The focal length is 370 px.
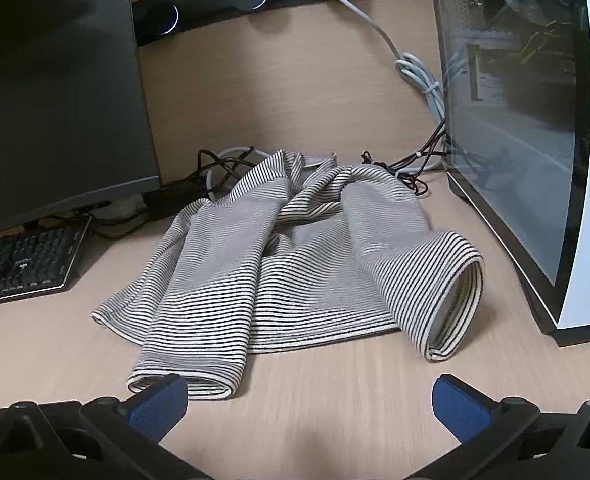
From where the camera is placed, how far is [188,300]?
33.4 cm

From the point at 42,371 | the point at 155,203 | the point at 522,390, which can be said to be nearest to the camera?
the point at 522,390

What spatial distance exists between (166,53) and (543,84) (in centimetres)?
55.4

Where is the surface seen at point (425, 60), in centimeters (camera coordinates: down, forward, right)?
(-27.3, 49.9, 18.9)

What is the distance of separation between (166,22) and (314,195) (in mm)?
370

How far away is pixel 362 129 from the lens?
57.2 cm

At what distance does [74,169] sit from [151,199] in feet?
0.585

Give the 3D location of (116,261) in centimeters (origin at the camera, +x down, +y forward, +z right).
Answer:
(2.4, 48.8, -24.8)

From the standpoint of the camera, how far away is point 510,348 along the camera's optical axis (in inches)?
9.54

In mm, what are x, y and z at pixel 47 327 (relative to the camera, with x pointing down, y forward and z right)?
(93, 373, -295)

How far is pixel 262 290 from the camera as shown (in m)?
0.329

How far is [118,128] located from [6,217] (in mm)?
277

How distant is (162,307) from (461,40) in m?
0.436

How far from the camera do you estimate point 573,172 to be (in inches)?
7.52

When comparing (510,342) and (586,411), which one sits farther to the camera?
(510,342)

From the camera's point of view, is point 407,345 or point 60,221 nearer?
point 407,345

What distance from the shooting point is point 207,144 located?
61.7 centimetres

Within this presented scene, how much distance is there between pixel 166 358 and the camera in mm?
279

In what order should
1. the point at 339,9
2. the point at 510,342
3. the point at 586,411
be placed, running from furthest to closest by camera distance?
1. the point at 339,9
2. the point at 510,342
3. the point at 586,411

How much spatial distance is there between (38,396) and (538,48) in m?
0.503

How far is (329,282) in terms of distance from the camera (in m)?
0.345

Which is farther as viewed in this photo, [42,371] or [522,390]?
[42,371]

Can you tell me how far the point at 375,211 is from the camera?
1.318 feet
